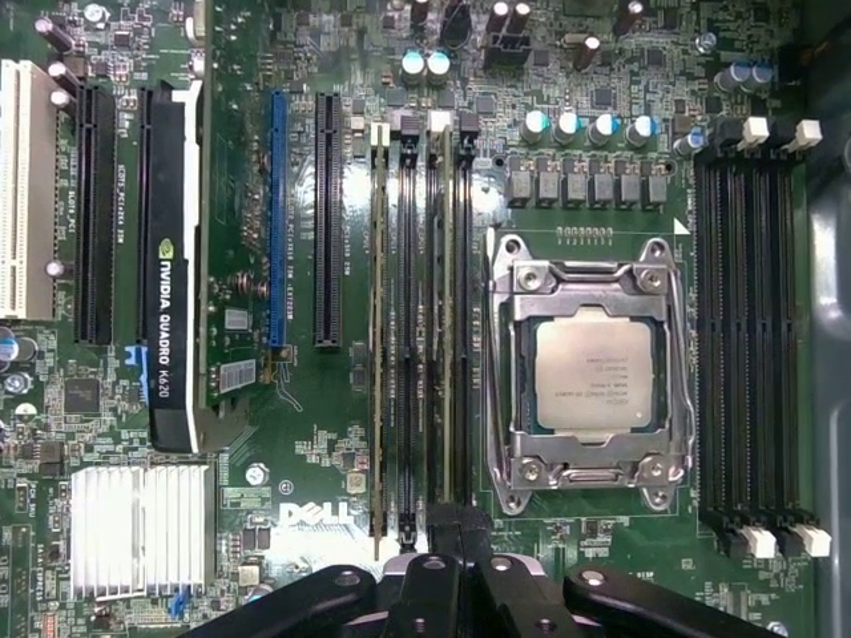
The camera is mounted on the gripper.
[request] What's the actual width across the processor?
[reply] 0.044 m
